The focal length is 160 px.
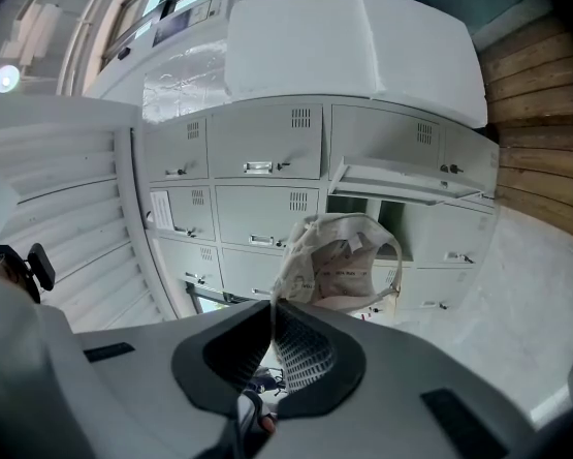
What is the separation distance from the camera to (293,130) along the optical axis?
0.46 m

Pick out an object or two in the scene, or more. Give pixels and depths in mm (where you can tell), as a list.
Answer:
- lockers (253, 164): 510 mm
- bag (343, 258)
- open door (408, 180): 336 mm

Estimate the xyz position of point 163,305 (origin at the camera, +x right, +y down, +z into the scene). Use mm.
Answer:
(-1577, 1008, 1576)

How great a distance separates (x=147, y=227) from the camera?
4.302ft

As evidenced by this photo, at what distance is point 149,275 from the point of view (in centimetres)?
141.1

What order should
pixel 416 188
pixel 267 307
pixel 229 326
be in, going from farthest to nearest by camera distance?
pixel 416 188 > pixel 267 307 > pixel 229 326

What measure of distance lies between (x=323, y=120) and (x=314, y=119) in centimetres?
3.1

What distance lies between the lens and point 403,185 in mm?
362

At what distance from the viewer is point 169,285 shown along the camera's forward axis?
62.02 inches

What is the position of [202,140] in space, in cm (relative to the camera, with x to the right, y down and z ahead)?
(-32.8, -35.5, 51.4)

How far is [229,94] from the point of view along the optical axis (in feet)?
1.34

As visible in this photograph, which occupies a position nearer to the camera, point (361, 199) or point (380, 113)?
point (380, 113)

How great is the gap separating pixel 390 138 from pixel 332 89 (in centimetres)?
24.4

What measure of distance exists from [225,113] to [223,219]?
0.42m

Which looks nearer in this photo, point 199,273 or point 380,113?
point 380,113

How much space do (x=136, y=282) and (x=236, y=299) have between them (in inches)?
50.38

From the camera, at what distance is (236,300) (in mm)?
1754

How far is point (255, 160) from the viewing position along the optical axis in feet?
1.68
